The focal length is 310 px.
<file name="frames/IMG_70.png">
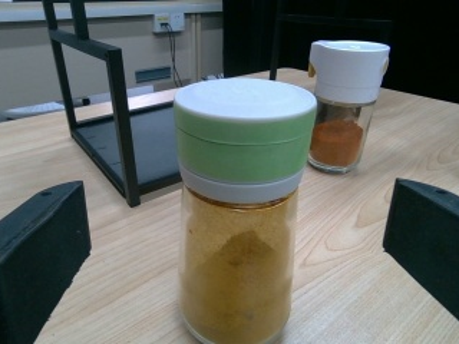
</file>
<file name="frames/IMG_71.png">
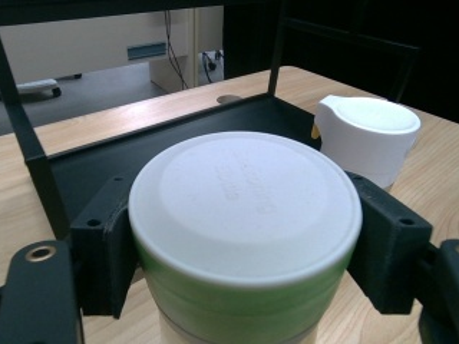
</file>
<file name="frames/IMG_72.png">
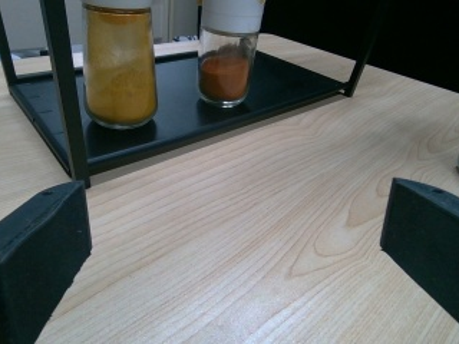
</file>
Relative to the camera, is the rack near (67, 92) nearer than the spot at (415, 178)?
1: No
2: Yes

2

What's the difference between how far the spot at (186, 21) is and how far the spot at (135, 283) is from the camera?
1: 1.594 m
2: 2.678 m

1

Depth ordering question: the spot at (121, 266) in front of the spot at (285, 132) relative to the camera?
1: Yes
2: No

1

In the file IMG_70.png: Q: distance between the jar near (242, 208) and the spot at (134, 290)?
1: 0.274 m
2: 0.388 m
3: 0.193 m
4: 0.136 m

4

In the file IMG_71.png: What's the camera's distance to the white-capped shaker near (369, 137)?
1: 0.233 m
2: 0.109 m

1

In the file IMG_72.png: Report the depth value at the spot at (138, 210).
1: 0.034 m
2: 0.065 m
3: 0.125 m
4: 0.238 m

4

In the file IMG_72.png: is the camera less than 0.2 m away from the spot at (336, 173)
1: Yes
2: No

2

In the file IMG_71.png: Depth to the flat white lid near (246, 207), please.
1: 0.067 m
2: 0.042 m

1

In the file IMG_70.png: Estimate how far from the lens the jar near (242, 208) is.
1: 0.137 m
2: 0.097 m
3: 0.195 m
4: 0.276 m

1

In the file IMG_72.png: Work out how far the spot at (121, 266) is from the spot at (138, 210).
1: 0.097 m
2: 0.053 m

2

